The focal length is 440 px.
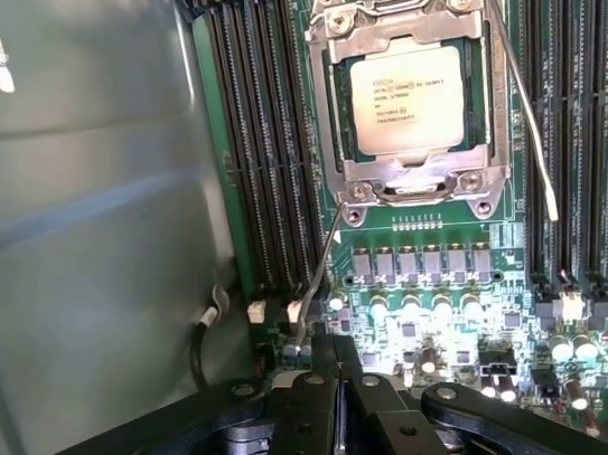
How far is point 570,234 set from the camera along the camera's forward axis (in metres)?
0.18

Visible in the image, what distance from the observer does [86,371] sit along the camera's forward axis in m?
0.14

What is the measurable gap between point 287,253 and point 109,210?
0.303 feet

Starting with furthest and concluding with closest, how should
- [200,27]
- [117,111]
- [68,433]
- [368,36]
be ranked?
[200,27], [368,36], [117,111], [68,433]

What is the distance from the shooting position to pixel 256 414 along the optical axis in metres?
0.10

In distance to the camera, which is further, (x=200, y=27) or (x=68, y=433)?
(x=200, y=27)

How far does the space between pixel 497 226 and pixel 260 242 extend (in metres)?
0.11

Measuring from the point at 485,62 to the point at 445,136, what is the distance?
0.101 ft

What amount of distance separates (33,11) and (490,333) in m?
0.21

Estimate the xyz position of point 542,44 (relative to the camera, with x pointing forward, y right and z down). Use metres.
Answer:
(0.163, 0.089, -0.068)

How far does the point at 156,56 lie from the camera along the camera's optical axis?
17.6 cm

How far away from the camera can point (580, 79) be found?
163 mm

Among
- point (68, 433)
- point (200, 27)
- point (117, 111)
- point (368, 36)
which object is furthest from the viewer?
point (200, 27)

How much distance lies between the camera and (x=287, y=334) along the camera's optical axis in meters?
0.23

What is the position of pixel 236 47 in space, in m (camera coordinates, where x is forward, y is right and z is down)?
(0.192, -0.029, -0.079)

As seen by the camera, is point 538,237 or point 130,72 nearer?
point 130,72

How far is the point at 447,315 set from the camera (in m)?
0.20

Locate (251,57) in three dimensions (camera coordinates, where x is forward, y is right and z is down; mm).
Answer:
(193, -23, -75)

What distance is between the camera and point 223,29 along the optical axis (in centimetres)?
19.2

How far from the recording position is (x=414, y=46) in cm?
17.1

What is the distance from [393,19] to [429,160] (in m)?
0.06

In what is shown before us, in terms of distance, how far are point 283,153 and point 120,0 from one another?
0.09 m
